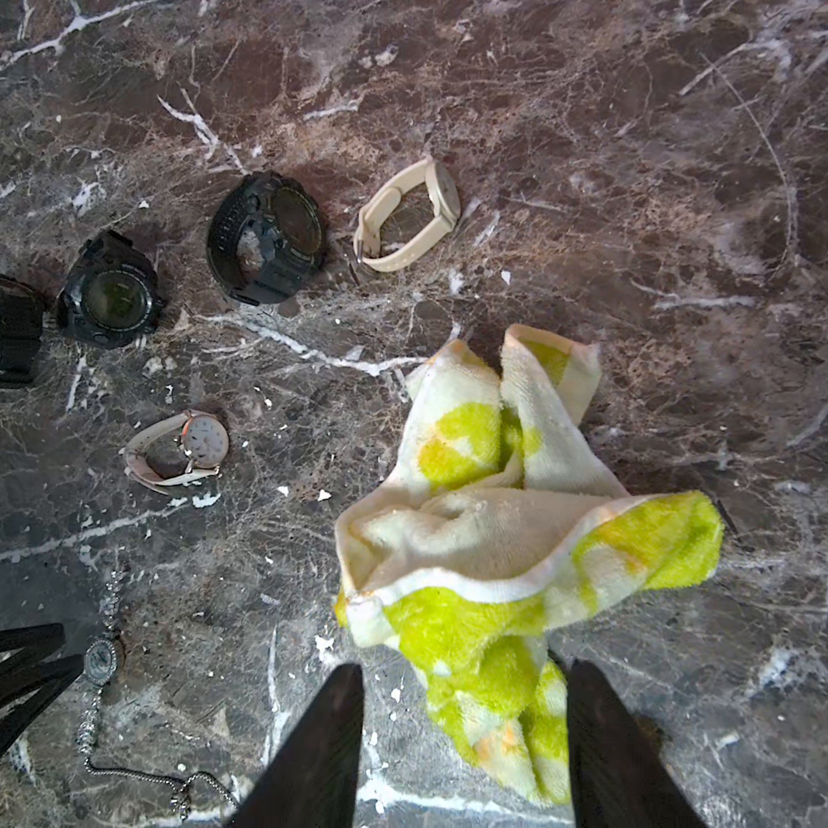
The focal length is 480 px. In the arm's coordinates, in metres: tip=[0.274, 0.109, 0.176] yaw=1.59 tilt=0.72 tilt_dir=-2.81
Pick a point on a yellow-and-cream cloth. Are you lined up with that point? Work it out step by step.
Yellow-and-cream cloth: pixel (501, 536)
Going straight down, the gripper lands at: (524, 608)
Gap right in the picture ≈ -0.010 m
Gap up in the picture ≈ 0.024 m
Picture right, in the arm's axes = (cos(yaw), sin(yaw)) = (cos(1.59), sin(1.59)) = (-0.019, 1.000)
Picture up, in the arm's axes = (-sin(yaw), cos(yaw)) = (-1.000, -0.019)
Move = gap right * picture right + gap up * picture up = -0.010 * (-0.019, 1.000) + 0.024 * (-1.000, -0.019) = (-0.024, -0.010) m
Target = tip + move = (0.274, 0.109) + (-0.024, -0.010) = (0.250, 0.099) m
Length of the move = sqrt((-0.024)^2 + (-0.010)^2) = 0.026 m
Lined up (within 0.02 m)? 0.026 >= 0.02, so no
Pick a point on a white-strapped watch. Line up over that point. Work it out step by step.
White-strapped watch: pixel (430, 175)
Going straight down, the gripper lands at: (524, 608)
Gap right in the picture ≈ -0.052 m
Gap up in the picture ≈ 0.204 m
Picture right, in the arm's axes = (cos(yaw), sin(yaw)) = (cos(1.59), sin(1.59)) = (-0.019, 1.000)
Picture up, in the arm's axes = (-sin(yaw), cos(yaw)) = (-1.000, -0.019)
Move = gap right * picture right + gap up * picture up = -0.052 * (-0.019, 1.000) + 0.204 * (-1.000, -0.019) = (-0.203, -0.056) m
Target = tip + move = (0.274, 0.109) + (-0.203, -0.056) = (0.071, 0.053) m
Length of the move = sqrt((-0.203)^2 + (-0.056)^2) = 0.211 m
Lined up before the move (within 0.02 m)? 0.211 >= 0.02, so no
